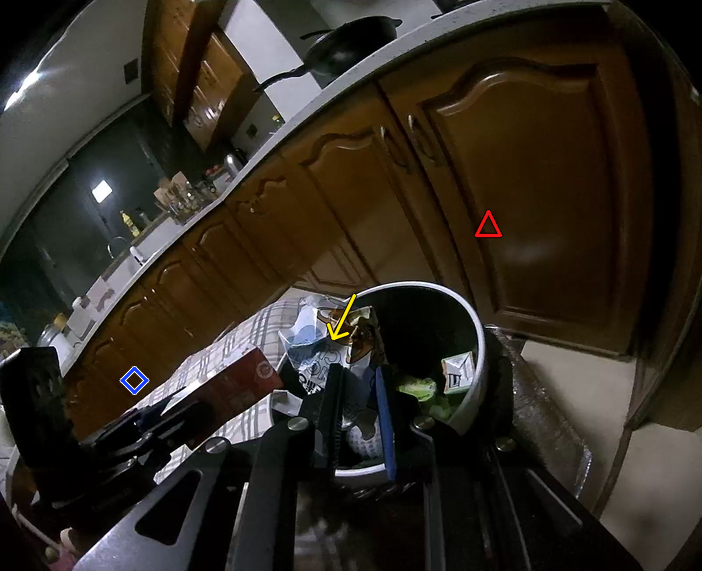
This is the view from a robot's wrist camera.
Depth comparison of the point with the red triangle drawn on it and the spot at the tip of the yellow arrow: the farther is the point with the red triangle drawn on it.
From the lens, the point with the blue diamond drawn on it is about 111.4 cm away.
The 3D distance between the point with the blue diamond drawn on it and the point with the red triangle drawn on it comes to 177.2 cm.
